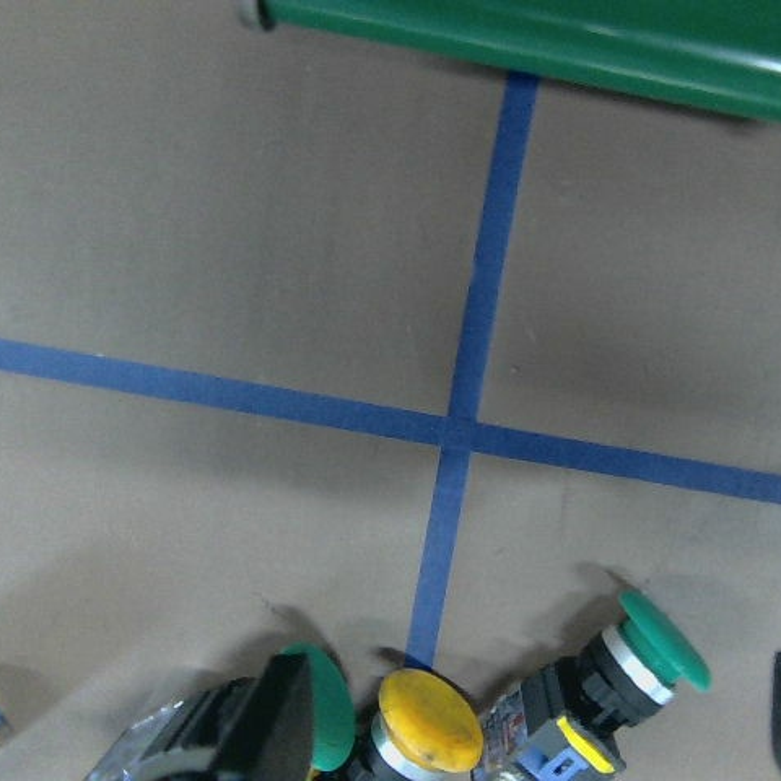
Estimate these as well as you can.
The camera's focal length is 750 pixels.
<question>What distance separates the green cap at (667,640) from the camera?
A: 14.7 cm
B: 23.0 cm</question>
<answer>B</answer>
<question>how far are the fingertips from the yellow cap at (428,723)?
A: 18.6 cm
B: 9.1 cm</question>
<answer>B</answer>
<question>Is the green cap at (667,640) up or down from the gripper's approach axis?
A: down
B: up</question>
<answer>A</answer>
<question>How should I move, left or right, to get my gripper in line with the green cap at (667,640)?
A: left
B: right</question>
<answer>B</answer>
